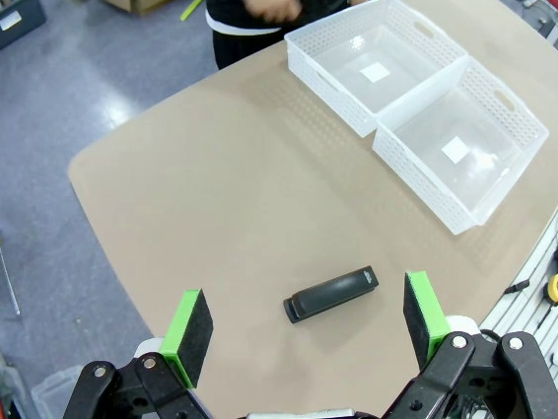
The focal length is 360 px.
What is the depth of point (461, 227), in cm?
47.3
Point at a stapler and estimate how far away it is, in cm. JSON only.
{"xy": [331, 293], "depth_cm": 41.3}
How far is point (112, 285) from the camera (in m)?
1.322
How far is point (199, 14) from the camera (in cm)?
205.8
